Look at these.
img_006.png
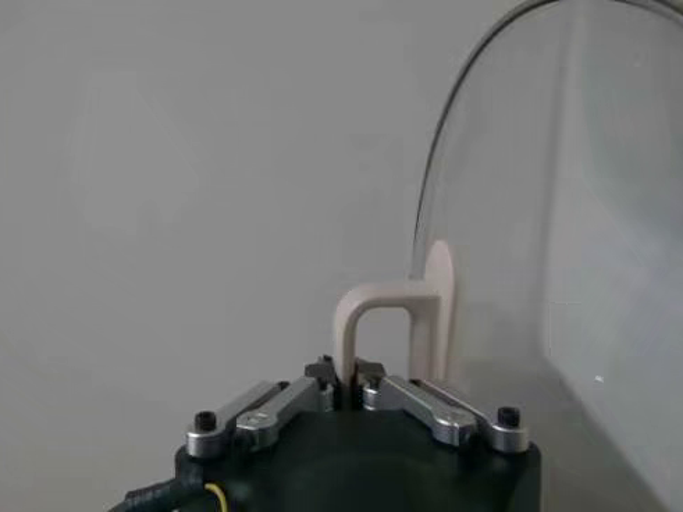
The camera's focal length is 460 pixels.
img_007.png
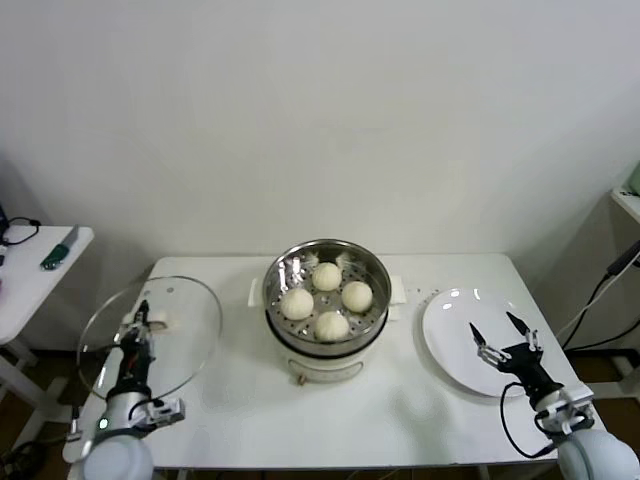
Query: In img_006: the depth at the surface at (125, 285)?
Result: 623 millimetres.
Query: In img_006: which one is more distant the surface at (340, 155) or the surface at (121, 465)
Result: The surface at (121, 465).
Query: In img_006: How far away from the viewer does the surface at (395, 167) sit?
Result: 572 millimetres.
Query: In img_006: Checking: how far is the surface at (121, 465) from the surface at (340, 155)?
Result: 605 millimetres.
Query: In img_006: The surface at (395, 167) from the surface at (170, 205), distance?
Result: 294 millimetres.
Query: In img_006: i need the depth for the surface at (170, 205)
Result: 587 millimetres.
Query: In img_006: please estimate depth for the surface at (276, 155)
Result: 568 millimetres.
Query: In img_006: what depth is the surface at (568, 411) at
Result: 627 millimetres.
